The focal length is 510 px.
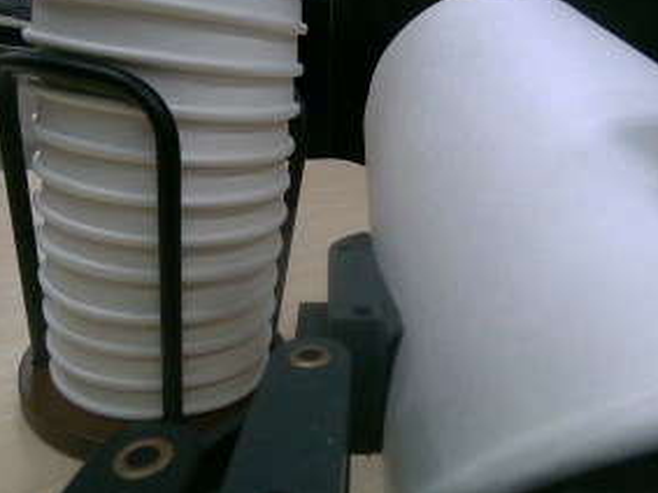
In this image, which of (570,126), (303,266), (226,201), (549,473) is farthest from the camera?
(303,266)

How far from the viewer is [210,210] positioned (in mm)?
156

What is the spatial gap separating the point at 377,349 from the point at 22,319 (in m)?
0.228

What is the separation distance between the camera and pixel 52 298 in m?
0.169

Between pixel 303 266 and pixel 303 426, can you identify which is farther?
pixel 303 266

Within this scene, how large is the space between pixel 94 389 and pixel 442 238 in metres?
0.146

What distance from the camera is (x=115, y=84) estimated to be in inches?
5.15

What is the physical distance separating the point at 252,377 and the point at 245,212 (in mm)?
70

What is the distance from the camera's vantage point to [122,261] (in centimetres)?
15.5

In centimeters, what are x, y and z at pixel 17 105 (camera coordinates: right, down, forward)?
(-10.0, -4.5, 16.2)

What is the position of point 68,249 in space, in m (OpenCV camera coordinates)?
(-0.082, 0.001, 0.159)

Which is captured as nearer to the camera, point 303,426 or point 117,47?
point 303,426

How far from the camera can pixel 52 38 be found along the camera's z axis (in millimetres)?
137

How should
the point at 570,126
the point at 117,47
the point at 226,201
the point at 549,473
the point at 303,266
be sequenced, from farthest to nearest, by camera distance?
the point at 303,266 > the point at 226,201 > the point at 117,47 > the point at 570,126 > the point at 549,473

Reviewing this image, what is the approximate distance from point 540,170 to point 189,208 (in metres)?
0.106

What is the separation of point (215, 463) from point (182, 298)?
0.104 meters

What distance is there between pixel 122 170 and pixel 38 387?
0.096 meters

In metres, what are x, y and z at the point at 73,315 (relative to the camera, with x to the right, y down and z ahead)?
(-0.084, 0.023, 0.167)

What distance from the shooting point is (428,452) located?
68 mm

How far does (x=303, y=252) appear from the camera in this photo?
1.221 ft

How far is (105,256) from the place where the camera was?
155mm

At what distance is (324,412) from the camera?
63 millimetres

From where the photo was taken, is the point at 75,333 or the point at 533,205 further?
the point at 75,333
